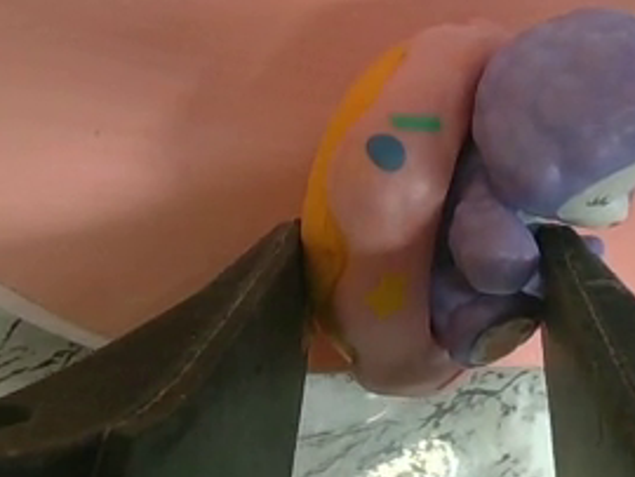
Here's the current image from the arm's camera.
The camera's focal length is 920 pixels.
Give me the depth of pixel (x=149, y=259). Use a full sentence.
Pixel (x=149, y=259) lies at roughly 15.0cm from the camera.

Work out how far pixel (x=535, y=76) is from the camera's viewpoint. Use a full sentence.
The z-distance from the camera to pixel (x=535, y=76) is 13.0cm.

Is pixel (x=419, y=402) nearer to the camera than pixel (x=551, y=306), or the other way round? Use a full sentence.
In the comparison between pixel (x=551, y=306) and pixel (x=419, y=402), the closer to the camera is pixel (x=551, y=306).

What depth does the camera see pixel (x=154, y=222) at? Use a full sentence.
The z-distance from the camera to pixel (x=154, y=222) is 15.1cm.

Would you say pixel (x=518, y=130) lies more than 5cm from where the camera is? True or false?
true

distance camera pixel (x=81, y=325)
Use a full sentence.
The camera is separated from pixel (x=81, y=325) by 14.5cm.

